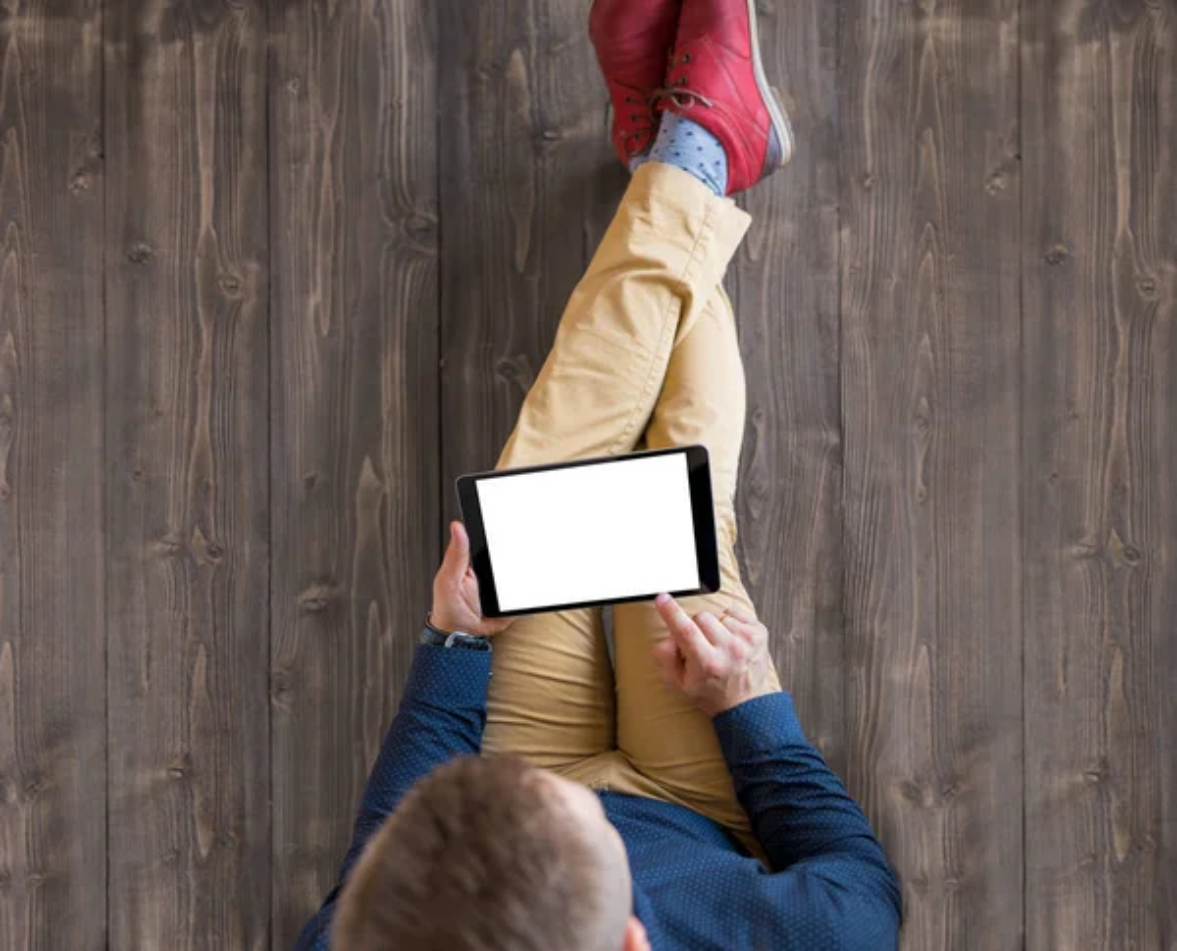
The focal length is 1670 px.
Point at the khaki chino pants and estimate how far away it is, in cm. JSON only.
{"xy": [630, 404], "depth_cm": 149.7}
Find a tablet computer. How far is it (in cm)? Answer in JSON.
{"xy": [591, 532], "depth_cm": 142.4}
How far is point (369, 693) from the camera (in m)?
1.646
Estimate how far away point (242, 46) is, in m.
1.654
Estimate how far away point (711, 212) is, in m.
1.529
